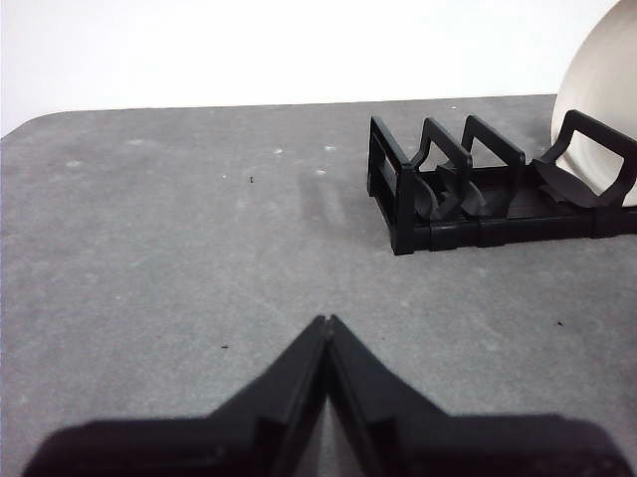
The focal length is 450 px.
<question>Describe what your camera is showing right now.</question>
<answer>Your dark gripper is in front of a mostly bare grey surface, with a black slotted rack and a pale plate toward the right.</answer>
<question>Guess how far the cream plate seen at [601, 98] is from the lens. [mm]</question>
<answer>~443 millimeters</answer>
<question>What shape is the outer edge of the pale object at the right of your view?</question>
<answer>Its visible edge is curved, like part of a circle.</answer>
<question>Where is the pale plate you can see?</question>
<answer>In the black rack</answer>
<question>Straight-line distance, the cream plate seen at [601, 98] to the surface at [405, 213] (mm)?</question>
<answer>~255 millimeters</answer>
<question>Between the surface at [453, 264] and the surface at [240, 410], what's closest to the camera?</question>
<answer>the surface at [240, 410]</answer>
